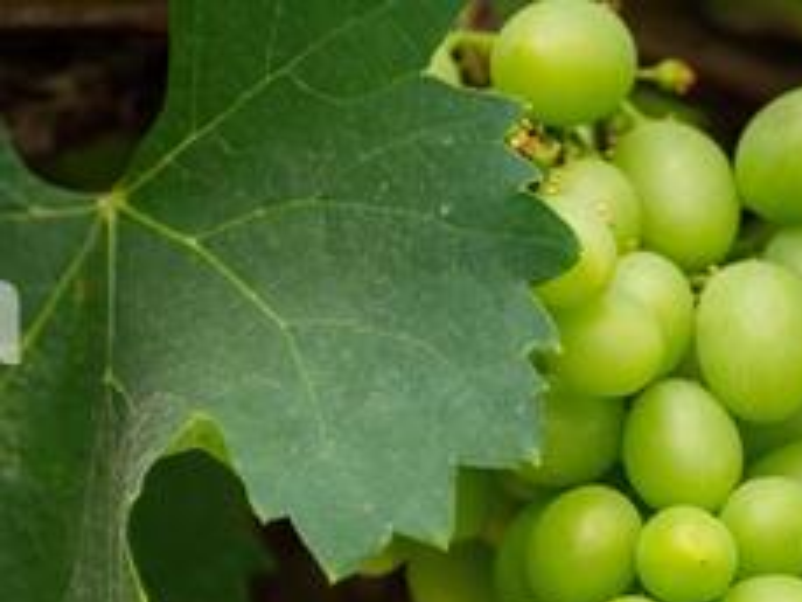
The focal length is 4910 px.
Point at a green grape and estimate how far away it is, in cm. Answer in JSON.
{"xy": [761, 341], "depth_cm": 65.9}
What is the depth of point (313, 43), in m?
0.672
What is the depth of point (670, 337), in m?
0.663
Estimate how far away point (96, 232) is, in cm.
68.7
